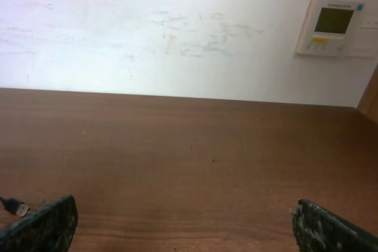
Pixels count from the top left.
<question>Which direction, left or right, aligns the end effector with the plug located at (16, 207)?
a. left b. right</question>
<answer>a</answer>
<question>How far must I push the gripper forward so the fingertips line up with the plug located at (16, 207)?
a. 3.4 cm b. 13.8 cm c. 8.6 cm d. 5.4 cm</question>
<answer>b</answer>
